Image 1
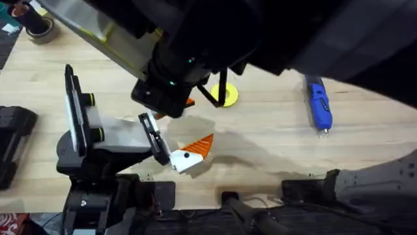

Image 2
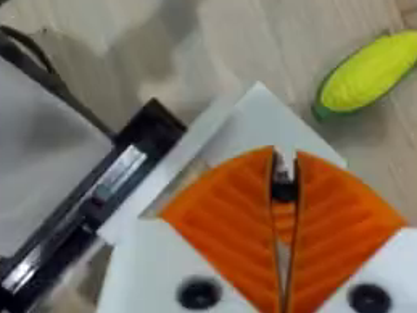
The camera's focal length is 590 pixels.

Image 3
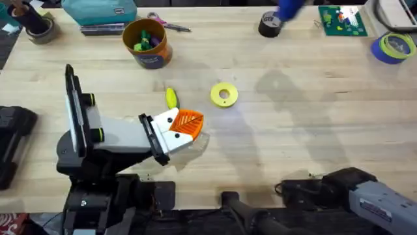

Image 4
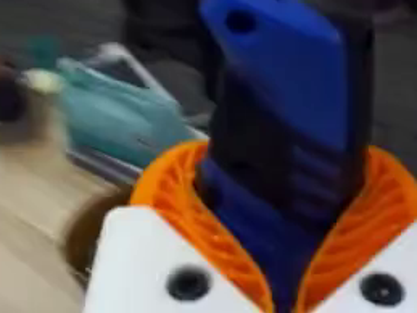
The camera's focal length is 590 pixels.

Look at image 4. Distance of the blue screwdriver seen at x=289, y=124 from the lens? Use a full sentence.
The image puts the blue screwdriver seen at x=289, y=124 at a depth of 0.162 m.
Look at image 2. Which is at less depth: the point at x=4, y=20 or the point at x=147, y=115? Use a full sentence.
Comparing the point at x=4, y=20 and the point at x=147, y=115, the smaller distance from the camera belongs to the point at x=147, y=115.
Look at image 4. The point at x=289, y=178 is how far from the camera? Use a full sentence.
The point at x=289, y=178 sits 0.165 m from the camera.
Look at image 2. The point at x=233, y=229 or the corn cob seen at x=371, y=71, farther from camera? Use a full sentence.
For the point at x=233, y=229 versus the corn cob seen at x=371, y=71, the deeper object is the corn cob seen at x=371, y=71.
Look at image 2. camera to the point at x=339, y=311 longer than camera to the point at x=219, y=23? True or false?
False
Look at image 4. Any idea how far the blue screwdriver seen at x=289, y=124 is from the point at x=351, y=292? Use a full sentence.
The direct distance between the blue screwdriver seen at x=289, y=124 and the point at x=351, y=292 works out to 0.051 m.
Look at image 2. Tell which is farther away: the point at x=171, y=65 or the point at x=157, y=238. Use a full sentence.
As for the point at x=171, y=65 and the point at x=157, y=238, the farther away is the point at x=171, y=65.
